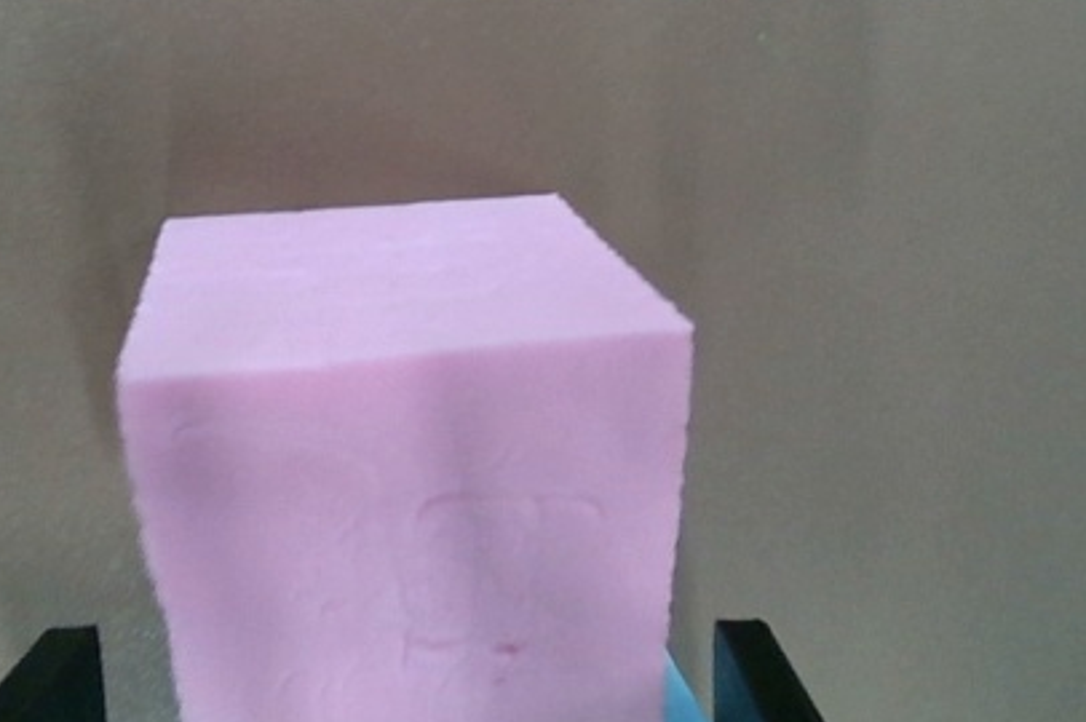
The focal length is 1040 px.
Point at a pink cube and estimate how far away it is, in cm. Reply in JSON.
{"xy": [402, 418], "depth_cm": 10.8}
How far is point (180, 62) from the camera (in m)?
0.153
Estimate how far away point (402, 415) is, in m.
0.108
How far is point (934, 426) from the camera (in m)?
0.200
